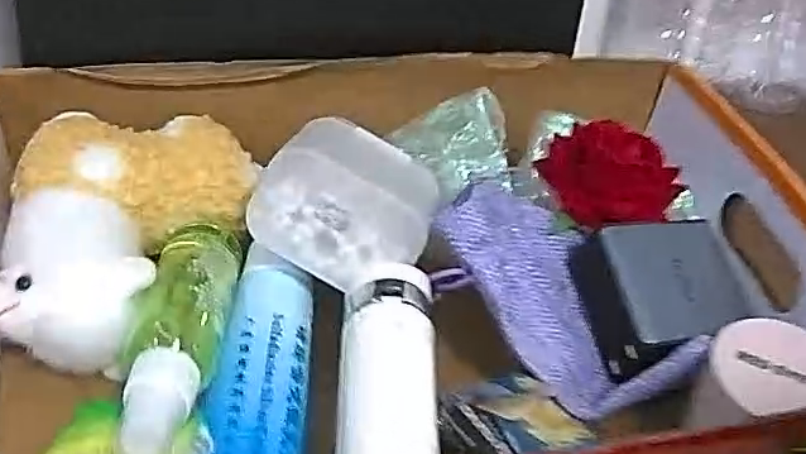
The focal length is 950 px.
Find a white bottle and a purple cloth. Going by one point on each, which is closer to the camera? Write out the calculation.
White bottle: at (387, 372), depth ≈ 28.3 cm
Purple cloth: at (519, 271), depth ≈ 33.5 cm
Comparison: 28.3 < 33.5
Closer: white bottle
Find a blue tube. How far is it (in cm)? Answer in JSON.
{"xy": [260, 372], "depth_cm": 32.2}
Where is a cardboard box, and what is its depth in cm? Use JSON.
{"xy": [797, 195], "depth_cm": 34.2}
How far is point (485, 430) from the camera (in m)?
0.305
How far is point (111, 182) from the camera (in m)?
0.354
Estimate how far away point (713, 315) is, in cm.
33.0
